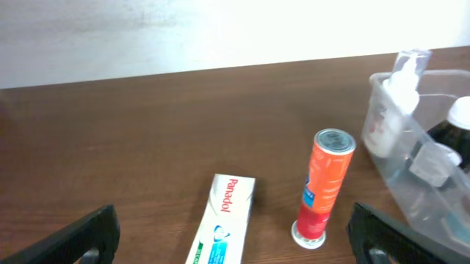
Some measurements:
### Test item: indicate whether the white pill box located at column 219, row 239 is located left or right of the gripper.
left

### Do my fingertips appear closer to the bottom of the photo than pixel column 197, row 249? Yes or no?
No.

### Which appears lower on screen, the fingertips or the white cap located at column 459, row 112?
The fingertips are lower in the shot.

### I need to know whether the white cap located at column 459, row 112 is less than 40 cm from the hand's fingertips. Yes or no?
yes

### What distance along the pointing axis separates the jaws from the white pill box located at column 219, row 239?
Around 9.0 cm to go.

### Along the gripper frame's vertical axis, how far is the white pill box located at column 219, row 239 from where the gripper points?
Shift 12.1 cm down.

